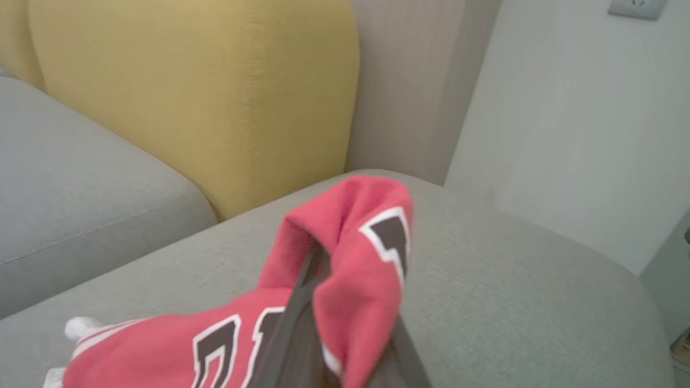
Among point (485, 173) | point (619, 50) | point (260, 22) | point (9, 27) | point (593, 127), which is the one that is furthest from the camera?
point (9, 27)

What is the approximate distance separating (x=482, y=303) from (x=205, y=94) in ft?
1.64

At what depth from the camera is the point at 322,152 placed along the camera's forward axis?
2.139 feet

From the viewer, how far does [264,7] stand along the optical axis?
46.2 cm

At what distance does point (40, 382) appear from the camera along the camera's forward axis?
18.7 cm

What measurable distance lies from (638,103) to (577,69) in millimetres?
127

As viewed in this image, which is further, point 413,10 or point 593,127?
point 593,127

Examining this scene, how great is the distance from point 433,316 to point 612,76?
2.088 feet

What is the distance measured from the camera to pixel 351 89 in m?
0.65

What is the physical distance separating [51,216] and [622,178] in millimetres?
995

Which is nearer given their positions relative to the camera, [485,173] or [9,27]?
[485,173]

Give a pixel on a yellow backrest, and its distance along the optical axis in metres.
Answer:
(196, 82), 0.513 metres

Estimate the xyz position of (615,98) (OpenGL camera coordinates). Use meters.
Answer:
(0.529, 0.188, -0.612)

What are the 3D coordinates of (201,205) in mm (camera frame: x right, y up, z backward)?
(-255, -20, -548)

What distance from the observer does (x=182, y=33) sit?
0.51m

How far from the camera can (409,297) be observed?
12.03 inches

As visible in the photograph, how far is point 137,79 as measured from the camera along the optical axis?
623mm

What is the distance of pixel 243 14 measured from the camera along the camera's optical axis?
45.7 cm
